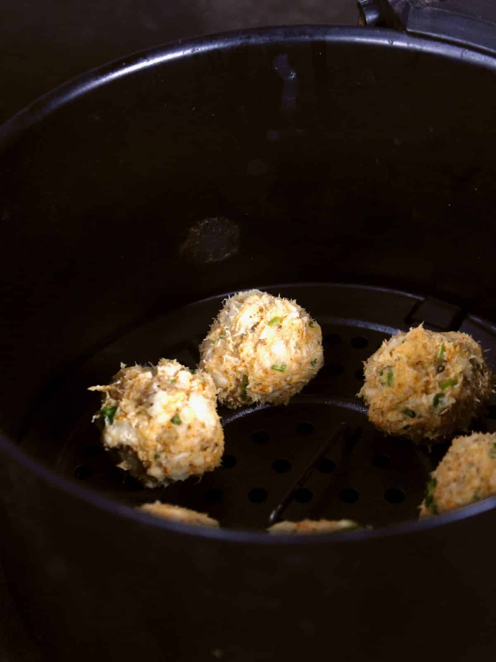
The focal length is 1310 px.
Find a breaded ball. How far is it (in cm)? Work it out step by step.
Pixel: (162, 422)
Opposite edges: (113, 379), (213, 467)
Size in the image = √((213 − 113)² + (467 − 379)²) = 133 px
Actual size ≈ 4.3 cm
Depth = focal length × actual size ÷ size in the image = 1310 × 4.3 ÷ 133 = 42.4 cm
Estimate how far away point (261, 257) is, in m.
0.499
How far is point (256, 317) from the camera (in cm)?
44.8
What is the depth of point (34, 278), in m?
0.446
